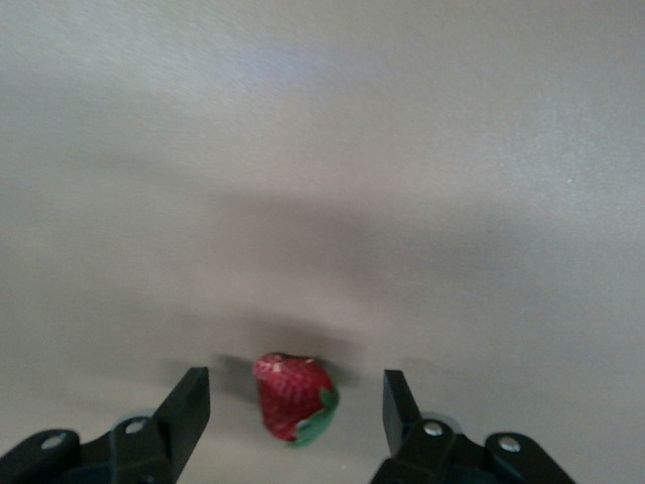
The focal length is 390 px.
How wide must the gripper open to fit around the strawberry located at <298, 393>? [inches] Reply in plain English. I'd say 1.2 inches.
